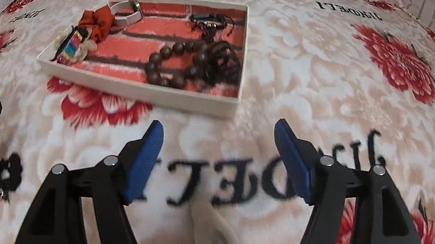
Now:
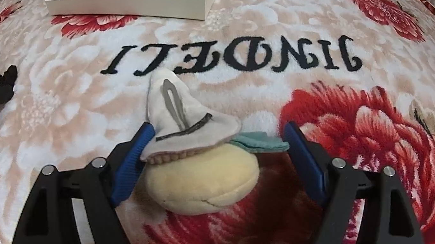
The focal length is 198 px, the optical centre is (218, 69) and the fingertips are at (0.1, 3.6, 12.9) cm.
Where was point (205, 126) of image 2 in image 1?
out of view
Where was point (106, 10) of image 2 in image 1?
[112, 91]
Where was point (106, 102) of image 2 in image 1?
[144, 239]
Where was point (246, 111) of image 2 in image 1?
out of view
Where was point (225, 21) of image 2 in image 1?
[258, 126]
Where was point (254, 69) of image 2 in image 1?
[292, 196]
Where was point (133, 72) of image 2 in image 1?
[166, 200]
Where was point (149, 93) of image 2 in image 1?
[193, 236]
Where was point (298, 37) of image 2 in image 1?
[332, 144]
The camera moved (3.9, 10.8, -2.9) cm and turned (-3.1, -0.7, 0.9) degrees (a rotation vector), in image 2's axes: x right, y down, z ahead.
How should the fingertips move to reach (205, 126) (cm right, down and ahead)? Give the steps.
In image 1: out of view, so can't triangulate
Depth by eye ≈ 9.7 cm
Right of the camera = (x - centre x) × depth / focal length = (205 - 218) × 9.7 / 198 = -0.6 cm
Down from the camera = (y - centre y) × depth / focal length = (126 - 69) × 9.7 / 198 = 2.8 cm
From the fingertips = (right, down, depth) - fingertips = (-0.6, 2.8, 9.7) - (0.1, 3.6, 12.9) = (-0.7, -0.8, -3.2) cm
Would the fingertips close on that exact spot? maybe
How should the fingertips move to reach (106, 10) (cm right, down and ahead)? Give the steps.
In image 1: (112, 91)
Lens distortion: too large to triangulate
Depth by eye ≈ 25.5 cm
Right of the camera ≈ -16.8 cm
Down from the camera ≈ -8.9 cm
From the fingertips = (right, down, depth) - fingertips = (-16.8, -8.9, 25.5) - (0.1, 3.6, 12.9) = (-16.9, -12.5, 12.6) cm
Would the fingertips close on that exact spot? no
